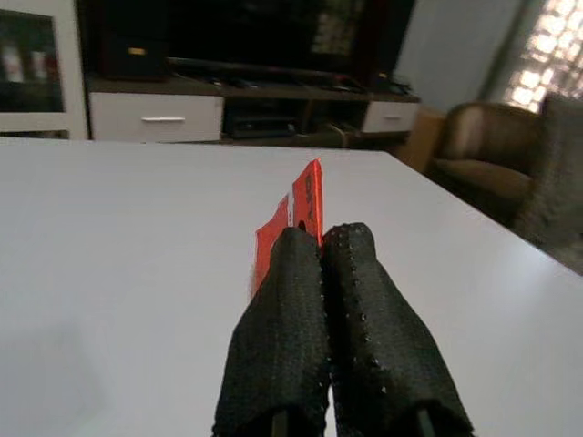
Question: how far point (391, 289) from point (406, 314)
Use m. Leave out the unit.
Answer: 0.006

Question: how far point (60, 348) from point (79, 327)
Use m. Leave out the unit.
Answer: 0.019

Question: how far point (309, 321) from point (275, 252)
Use m. Leave out the unit.
Answer: 0.026

Question: From this vantage point, how far off is point (368, 248), in m? Leave out the unit.
Answer: 0.086

Question: So how far away from us is point (309, 321) in this picture, in m? Leave out the unit.
Answer: 0.063

Question: Given point (79, 327) and point (391, 289), return the one closer to the camera.
Answer: point (391, 289)

